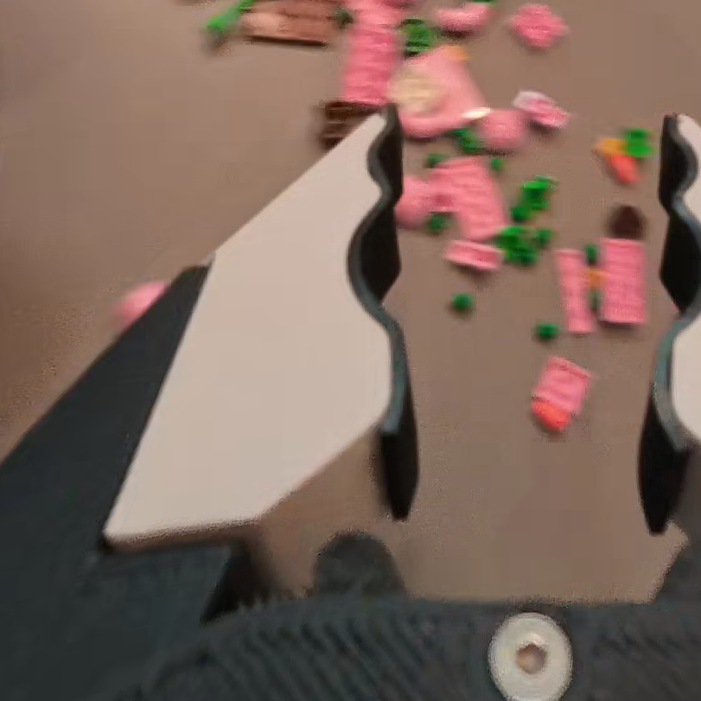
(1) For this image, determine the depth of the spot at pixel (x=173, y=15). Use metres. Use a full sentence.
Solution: Looking through the camera, the spot at pixel (x=173, y=15) is about 0.258 meters away.
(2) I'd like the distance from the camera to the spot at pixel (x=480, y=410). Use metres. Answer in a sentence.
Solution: The distance between the camera and the spot at pixel (x=480, y=410) comes out to 0.255 meters.
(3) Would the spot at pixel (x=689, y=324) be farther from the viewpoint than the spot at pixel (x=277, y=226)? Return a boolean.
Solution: false
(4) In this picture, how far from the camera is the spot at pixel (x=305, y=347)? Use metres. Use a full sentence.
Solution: The spot at pixel (x=305, y=347) is at a depth of 0.086 meters.
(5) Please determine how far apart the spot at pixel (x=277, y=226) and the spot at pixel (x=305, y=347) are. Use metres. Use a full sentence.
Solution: The spot at pixel (x=277, y=226) and the spot at pixel (x=305, y=347) sit about 0.025 meters from each other.
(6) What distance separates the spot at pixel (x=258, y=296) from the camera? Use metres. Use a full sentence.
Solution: The spot at pixel (x=258, y=296) has a depth from the camera of 0.094 meters.
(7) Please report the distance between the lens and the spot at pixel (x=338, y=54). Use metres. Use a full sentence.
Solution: From the lens, the spot at pixel (x=338, y=54) is about 0.261 meters away.
